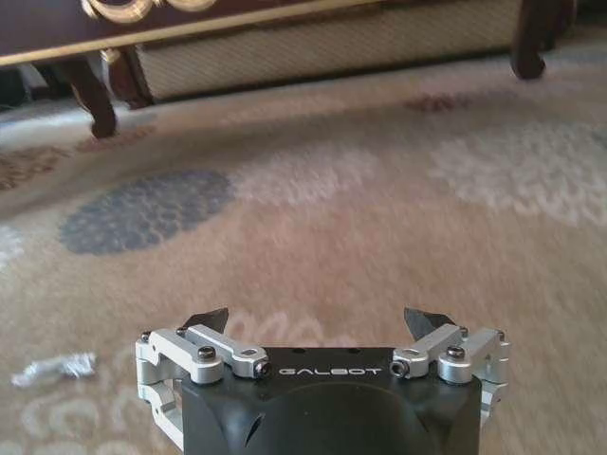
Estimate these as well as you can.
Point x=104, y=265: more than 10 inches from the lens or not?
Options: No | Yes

Yes

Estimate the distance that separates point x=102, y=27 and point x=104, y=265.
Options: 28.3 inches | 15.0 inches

15.0 inches

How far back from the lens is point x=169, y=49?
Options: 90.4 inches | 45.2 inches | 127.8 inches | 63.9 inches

63.9 inches

